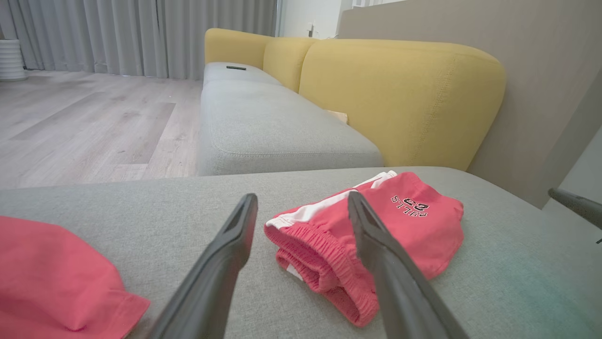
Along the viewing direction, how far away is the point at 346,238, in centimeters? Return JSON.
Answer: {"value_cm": 20.4}
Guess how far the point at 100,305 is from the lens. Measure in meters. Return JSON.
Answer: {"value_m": 0.151}
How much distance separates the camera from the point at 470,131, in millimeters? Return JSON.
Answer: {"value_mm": 718}
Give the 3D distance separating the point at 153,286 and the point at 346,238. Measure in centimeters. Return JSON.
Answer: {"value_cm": 17.5}
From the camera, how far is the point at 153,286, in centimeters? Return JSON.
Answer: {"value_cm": 19.6}
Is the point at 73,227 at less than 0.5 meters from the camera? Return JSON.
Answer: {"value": true}
